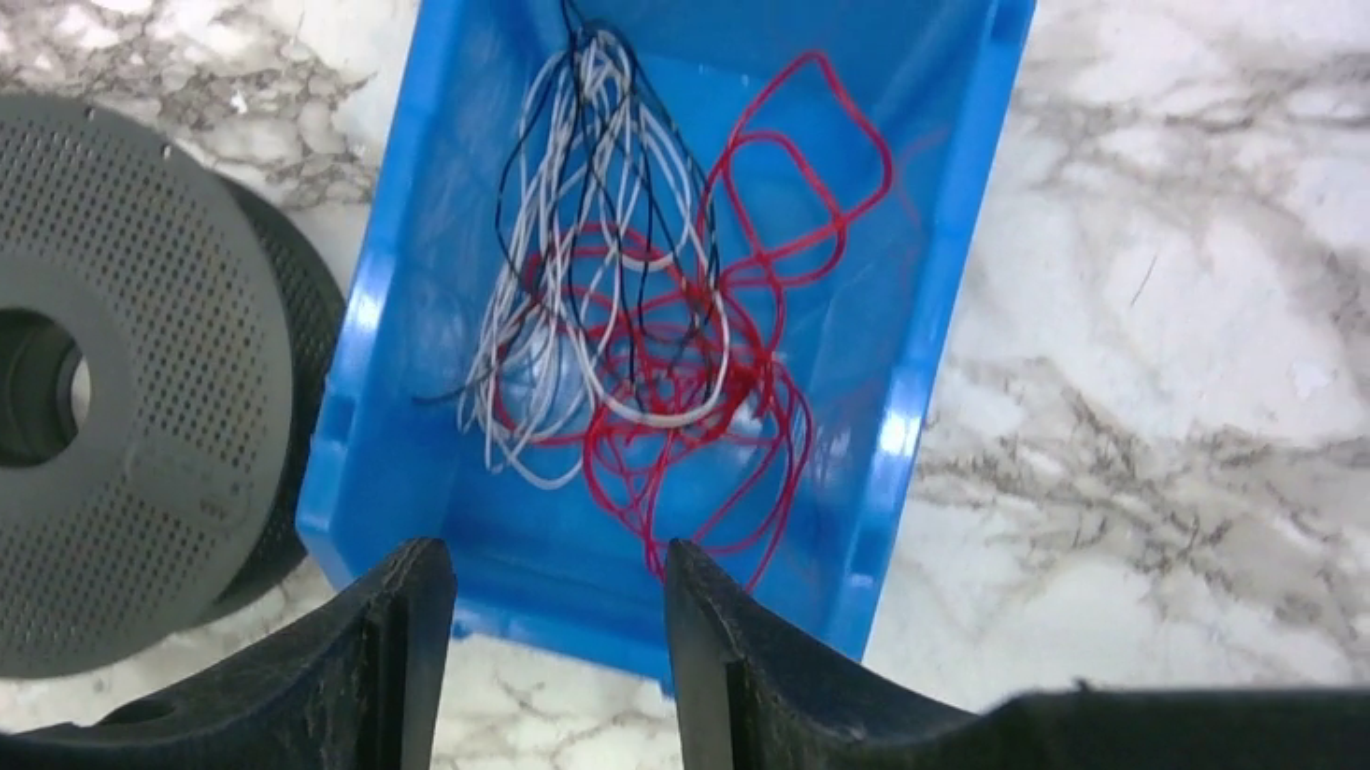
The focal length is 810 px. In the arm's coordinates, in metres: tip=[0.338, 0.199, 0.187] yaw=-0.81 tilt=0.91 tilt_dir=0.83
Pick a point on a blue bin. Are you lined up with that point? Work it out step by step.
Blue bin: pixel (557, 587)
Going straight down, the gripper lands at: (608, 515)
Offset right in the picture ≈ -0.018 m
Offset up in the picture ≈ -0.026 m
Picture right, in the arm's axes = (cos(yaw), sin(yaw)) = (cos(-0.81), sin(-0.81)) = (0.689, -0.724)
Picture up, in the arm's axes = (-sin(yaw), cos(yaw)) = (0.724, 0.689)
Move = offset right × picture right + offset up × picture up = -0.018 × (0.689, -0.724) + (-0.026) × (0.724, 0.689) = (-0.031, -0.005) m
Target = tip + move = (0.338, 0.199) + (-0.031, -0.005) = (0.307, 0.194) m
Length of the move = √((-0.031)² + (-0.005)²) = 0.031 m
Lined up (within 0.02 m)? 0.031 ≥ 0.02, so no
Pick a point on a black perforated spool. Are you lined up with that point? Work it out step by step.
Black perforated spool: pixel (19, 243)
Going straight down, the gripper lands at: (608, 515)
Offset right in the picture ≈ -0.193 m
Offset up in the picture ≈ 0.096 m
Picture right, in the arm's axes = (cos(yaw), sin(yaw)) = (cos(-0.81), sin(-0.81)) = (0.689, -0.724)
Picture up, in the arm's axes = (-sin(yaw), cos(yaw)) = (0.724, 0.689)
Move = offset right × picture right + offset up × picture up = -0.193 × (0.689, -0.724) + 0.096 × (0.724, 0.689) = (-0.063, 0.206) m
Target = tip + move = (0.338, 0.199) + (-0.063, 0.206) = (0.275, 0.405) m
Length of the move = √((-0.063)² + 0.206²) = 0.215 m
Lined up (within 0.02 m)? 0.215 ≥ 0.02, so no
